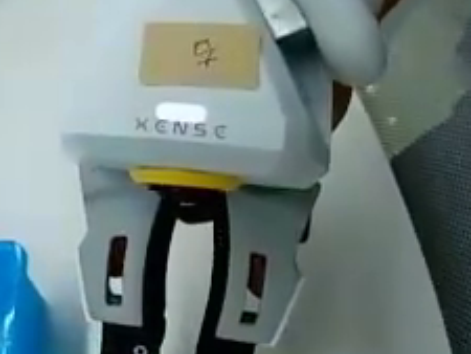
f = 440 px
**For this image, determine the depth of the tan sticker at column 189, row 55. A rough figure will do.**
The tan sticker at column 189, row 55 sits about 0.09 m away.

